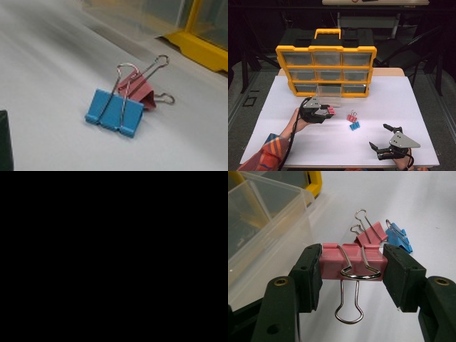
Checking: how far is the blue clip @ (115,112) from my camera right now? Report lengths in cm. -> 21.8 cm
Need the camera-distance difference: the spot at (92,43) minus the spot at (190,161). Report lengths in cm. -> 15.2 cm
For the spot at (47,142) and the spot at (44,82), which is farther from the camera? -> The spot at (44,82)
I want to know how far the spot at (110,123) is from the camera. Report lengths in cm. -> 21.4 cm
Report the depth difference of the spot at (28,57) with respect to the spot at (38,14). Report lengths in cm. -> -11.0 cm
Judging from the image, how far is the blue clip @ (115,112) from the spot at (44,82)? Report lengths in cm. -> 8.5 cm
